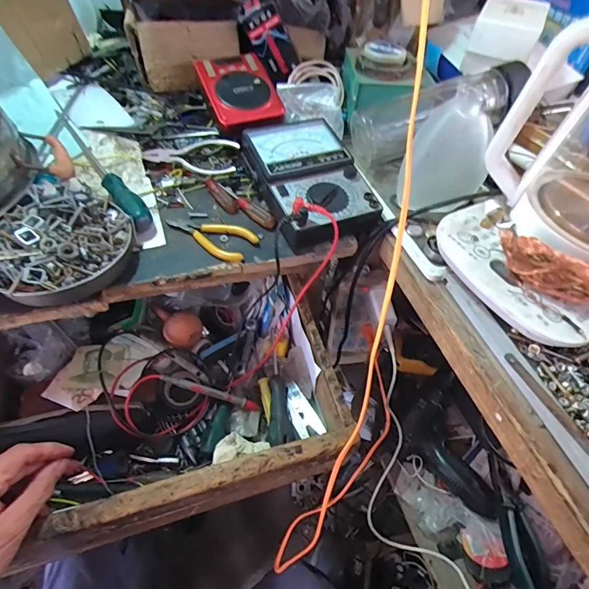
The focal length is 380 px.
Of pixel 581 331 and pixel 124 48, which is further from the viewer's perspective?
pixel 124 48

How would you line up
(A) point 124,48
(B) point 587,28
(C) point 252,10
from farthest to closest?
(A) point 124,48 → (C) point 252,10 → (B) point 587,28

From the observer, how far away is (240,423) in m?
0.468

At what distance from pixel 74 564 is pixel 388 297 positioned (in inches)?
20.63

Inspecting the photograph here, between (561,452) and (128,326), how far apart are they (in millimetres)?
480

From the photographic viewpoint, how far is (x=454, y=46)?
1.981 feet

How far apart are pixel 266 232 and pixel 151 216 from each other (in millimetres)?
127

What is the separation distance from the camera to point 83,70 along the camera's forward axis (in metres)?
0.559

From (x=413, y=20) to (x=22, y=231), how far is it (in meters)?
0.590

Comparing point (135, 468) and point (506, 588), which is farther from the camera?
point (506, 588)

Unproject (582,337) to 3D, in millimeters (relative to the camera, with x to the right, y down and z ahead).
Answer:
(236, 35, 308)

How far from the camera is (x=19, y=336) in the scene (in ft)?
1.412

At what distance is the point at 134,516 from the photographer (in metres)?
0.337

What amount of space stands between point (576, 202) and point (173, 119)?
1.637 ft

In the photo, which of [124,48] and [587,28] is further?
[124,48]

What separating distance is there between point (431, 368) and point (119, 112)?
2.096 ft

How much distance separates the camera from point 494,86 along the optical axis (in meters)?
0.463

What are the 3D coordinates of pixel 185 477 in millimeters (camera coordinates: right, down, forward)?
(-101, 168, 346)

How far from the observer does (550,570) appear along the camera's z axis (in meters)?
0.509

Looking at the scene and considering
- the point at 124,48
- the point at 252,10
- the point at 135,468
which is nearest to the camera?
the point at 135,468

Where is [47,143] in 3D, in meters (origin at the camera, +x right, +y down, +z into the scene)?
(-0.302, -0.185, 0.459)

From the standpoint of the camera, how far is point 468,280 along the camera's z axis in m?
0.339

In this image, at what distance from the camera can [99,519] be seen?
324 millimetres
